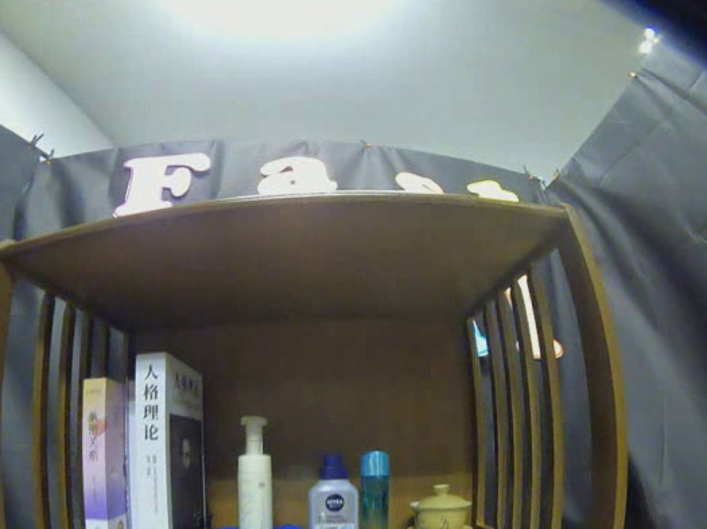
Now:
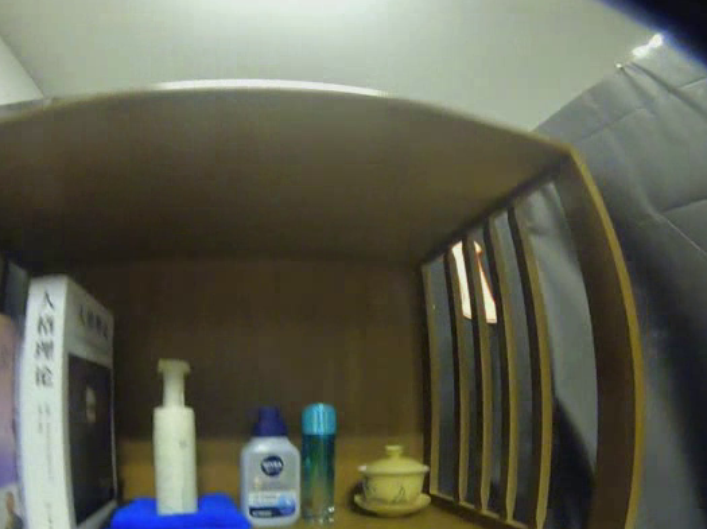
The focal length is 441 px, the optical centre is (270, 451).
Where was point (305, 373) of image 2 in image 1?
[366, 422]
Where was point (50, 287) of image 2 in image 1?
[152, 361]
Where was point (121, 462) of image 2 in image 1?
[211, 498]
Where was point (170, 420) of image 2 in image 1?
[251, 465]
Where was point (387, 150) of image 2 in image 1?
[410, 235]
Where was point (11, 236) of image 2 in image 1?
[107, 304]
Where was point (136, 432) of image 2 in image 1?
[223, 473]
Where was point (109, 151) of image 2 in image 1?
[187, 250]
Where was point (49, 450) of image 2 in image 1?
[155, 489]
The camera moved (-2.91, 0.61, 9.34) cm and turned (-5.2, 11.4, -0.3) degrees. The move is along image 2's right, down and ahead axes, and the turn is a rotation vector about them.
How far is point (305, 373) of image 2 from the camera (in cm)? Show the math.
Match in image 1: (366, 422)
Lens distortion: too large to triangulate
Depth ≈ 53.8 cm
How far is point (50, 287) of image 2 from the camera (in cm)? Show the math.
Match in image 1: (152, 361)
Lens distortion: too large to triangulate
Depth ≈ 31.0 cm
